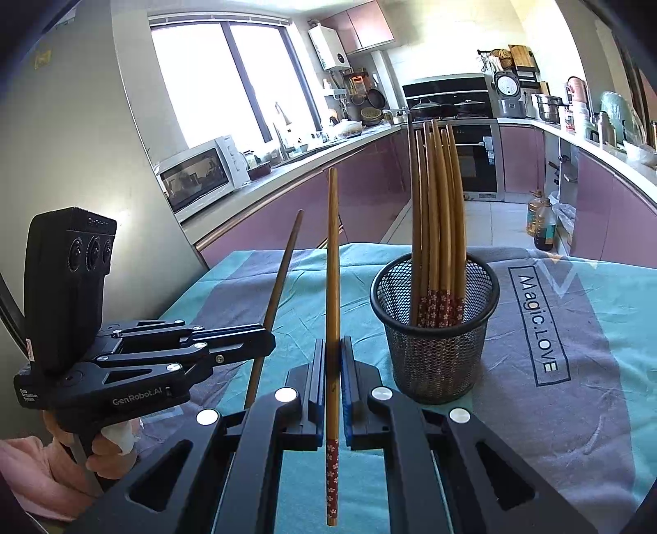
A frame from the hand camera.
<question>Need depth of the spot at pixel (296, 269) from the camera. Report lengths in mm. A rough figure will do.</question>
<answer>399 mm.</answer>
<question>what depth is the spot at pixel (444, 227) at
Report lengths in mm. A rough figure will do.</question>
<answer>166 mm.</answer>
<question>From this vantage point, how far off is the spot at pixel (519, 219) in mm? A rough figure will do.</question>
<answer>1527 mm.</answer>
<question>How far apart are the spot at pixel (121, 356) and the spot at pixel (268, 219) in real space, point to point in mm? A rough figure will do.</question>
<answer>818 mm.</answer>
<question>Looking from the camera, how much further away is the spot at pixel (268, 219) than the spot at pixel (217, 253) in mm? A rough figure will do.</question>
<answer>150 mm.</answer>
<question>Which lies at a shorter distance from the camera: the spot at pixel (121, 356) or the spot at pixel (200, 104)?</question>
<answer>The spot at pixel (121, 356).</answer>
